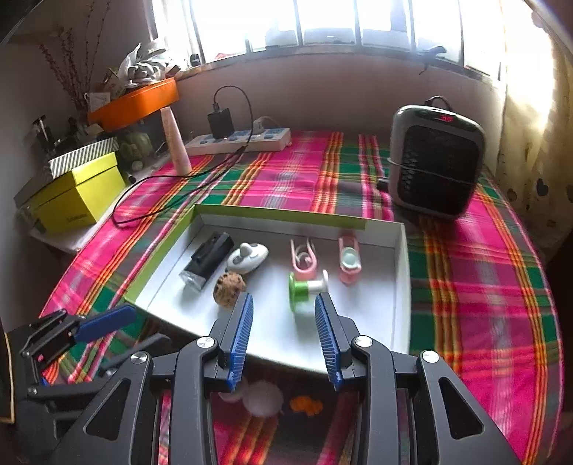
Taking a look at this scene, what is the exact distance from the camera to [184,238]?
252mm

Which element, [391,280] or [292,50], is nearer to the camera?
[391,280]

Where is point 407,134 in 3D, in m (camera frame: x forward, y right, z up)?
(0.205, 0.131, 0.107)

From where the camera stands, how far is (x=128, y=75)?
1.147 ft

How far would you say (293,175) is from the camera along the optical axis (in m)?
0.345

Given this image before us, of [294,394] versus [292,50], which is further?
[292,50]

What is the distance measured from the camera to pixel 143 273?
0.635 ft

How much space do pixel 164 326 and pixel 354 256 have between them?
0.187m

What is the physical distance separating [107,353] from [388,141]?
23.79 inches

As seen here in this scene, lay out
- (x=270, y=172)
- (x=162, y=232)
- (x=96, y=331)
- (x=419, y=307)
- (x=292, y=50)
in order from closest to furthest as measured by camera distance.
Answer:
(x=96, y=331) < (x=419, y=307) < (x=162, y=232) < (x=270, y=172) < (x=292, y=50)

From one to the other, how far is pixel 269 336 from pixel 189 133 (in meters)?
0.658

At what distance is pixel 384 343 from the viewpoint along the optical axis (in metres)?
0.153

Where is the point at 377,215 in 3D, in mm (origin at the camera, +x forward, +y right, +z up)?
(265, 112, 22)

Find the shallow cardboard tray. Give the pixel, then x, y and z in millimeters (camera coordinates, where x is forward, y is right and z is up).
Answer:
[401,289], at (167, 95, -46)

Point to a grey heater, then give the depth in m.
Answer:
(435, 160), 0.202 m

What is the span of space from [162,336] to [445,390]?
150 millimetres

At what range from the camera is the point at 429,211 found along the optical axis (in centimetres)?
24.3

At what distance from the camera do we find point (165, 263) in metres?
0.223

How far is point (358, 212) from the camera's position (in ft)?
0.897
